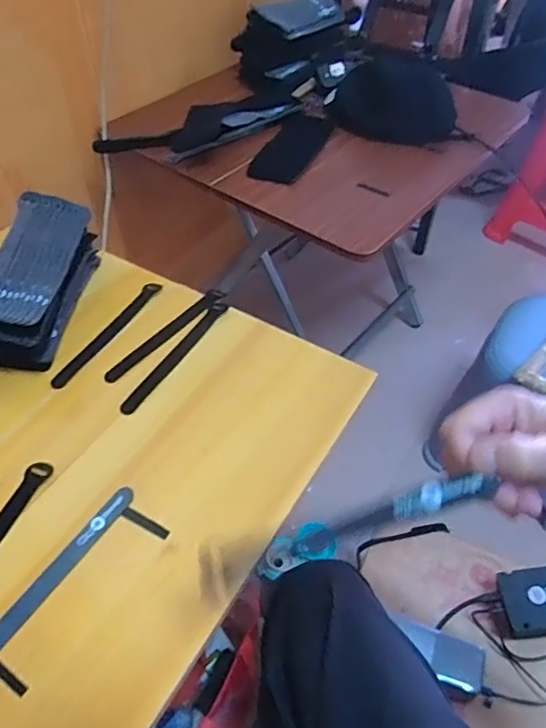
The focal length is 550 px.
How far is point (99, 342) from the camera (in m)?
0.674
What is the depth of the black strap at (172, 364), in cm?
65.0
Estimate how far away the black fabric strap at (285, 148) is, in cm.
91.3
